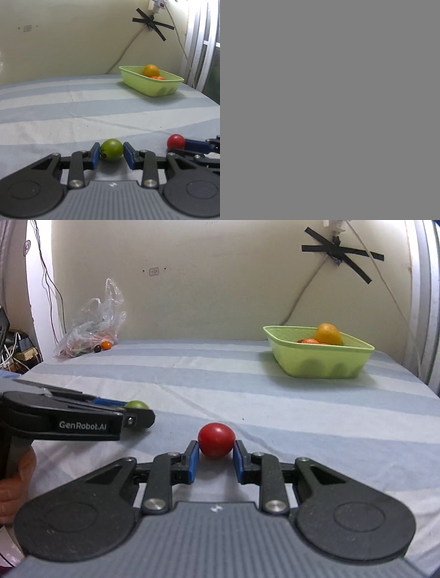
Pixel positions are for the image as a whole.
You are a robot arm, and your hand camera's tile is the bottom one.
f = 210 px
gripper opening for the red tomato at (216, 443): 3 cm.
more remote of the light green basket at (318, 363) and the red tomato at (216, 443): The light green basket.
